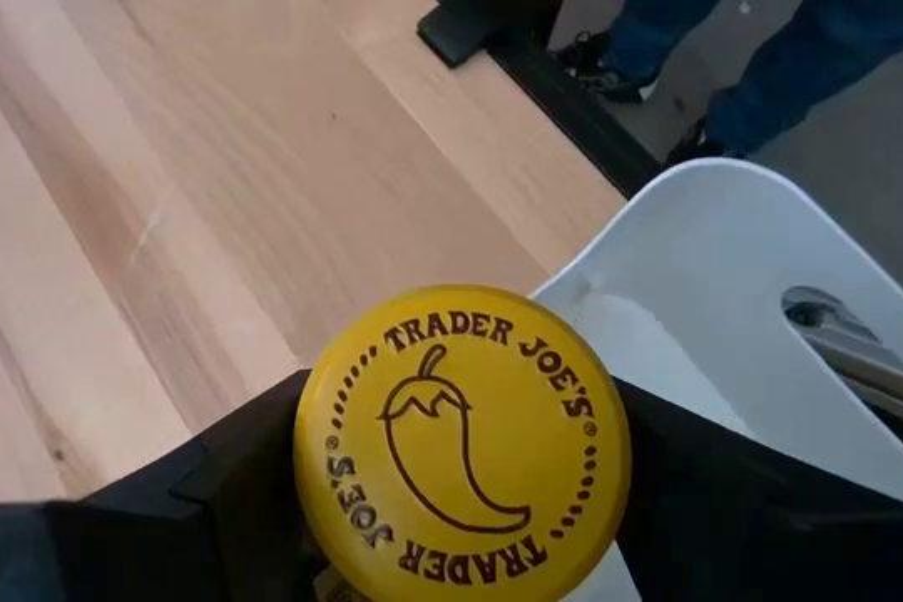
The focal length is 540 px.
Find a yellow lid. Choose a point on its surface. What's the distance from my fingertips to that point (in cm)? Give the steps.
Where the fingertips would meet: at (442, 401), depth ≈ 11.0 cm
Yellow lid: at (464, 437), depth ≈ 7.5 cm
Forward = object depth - fingertip depth = 7.5 - 11.0 = -3.5 cm
Right of the fingertips ≈ 0.0 cm
Down from the fingertips ≈ -0.1 cm
Distance = sqrt(forward^2 + right^2 + down^2) = sqrt((-3.5)^2 + 0.0^2 + (-0.1)^2) = 3.5 cm
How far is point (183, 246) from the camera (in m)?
0.21
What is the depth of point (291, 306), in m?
0.21
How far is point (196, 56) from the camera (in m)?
0.24
